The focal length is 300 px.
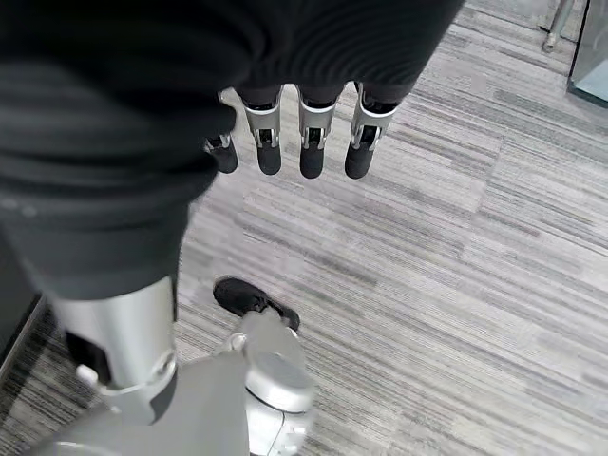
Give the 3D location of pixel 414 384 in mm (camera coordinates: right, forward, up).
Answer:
(224, 539, -256)

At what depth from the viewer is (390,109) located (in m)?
0.122

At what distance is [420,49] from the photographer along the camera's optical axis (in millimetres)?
76

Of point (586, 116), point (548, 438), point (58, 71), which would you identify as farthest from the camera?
point (586, 116)

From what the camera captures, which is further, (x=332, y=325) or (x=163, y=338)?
(x=332, y=325)

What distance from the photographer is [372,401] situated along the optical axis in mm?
540

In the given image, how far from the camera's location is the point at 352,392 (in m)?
0.544

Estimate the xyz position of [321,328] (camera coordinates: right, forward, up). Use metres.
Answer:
(0.060, 0.568, -0.164)

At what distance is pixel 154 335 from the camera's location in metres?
0.073

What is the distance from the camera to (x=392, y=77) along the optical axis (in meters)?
0.086

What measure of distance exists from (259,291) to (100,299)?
52.8cm

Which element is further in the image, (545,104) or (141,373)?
(545,104)

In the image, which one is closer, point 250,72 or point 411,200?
point 250,72

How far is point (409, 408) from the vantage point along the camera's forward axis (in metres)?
0.533

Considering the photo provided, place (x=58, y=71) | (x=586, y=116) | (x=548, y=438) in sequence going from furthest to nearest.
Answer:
1. (x=586, y=116)
2. (x=548, y=438)
3. (x=58, y=71)

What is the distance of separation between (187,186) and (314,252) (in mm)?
542

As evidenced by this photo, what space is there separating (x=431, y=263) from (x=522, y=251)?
0.564 ft

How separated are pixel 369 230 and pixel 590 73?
20.39 inches

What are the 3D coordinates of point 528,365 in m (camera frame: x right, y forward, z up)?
(0.425, 0.532, -0.220)

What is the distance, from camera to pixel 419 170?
616 mm

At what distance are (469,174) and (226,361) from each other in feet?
1.977

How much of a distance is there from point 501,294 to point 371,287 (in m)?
0.236

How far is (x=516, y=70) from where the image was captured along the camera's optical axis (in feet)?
2.103
